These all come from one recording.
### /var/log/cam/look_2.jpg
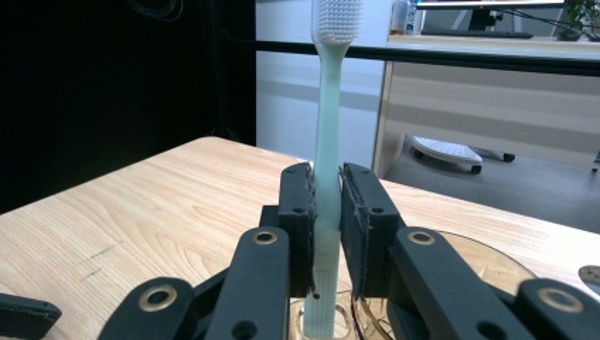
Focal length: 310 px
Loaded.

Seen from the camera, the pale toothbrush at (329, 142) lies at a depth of 0.10 m.
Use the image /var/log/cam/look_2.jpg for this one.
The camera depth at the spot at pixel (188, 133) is 1.59 m.
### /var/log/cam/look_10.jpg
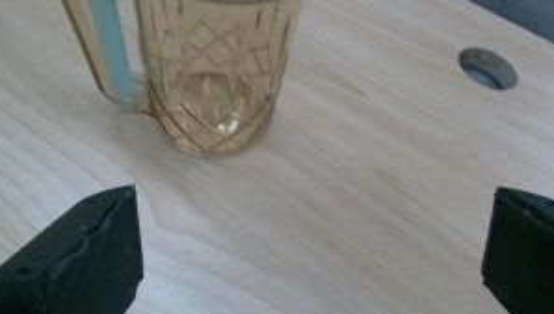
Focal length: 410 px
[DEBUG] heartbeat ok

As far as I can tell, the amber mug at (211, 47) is 0.17 m from the camera.
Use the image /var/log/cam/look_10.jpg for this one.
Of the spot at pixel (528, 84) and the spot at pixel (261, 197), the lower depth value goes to the spot at pixel (261, 197).
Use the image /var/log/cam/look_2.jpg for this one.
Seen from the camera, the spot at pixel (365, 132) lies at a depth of 1.52 m.
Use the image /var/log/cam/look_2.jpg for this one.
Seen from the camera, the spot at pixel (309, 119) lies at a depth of 1.64 m.
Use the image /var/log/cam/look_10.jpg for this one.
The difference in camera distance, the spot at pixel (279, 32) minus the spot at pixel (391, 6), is -0.19 m.
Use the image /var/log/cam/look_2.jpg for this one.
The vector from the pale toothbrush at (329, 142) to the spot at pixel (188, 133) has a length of 1.61 m.
